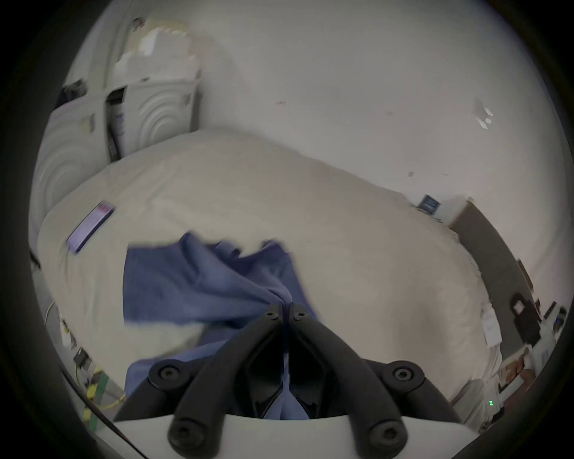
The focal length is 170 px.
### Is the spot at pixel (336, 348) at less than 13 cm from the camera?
yes

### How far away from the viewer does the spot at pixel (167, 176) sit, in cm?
44.4 cm

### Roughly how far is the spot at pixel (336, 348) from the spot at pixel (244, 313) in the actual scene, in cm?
21.0 cm

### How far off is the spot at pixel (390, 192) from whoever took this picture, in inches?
37.5 in

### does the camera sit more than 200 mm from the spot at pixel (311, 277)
yes

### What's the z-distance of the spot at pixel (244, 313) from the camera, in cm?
23.5 cm

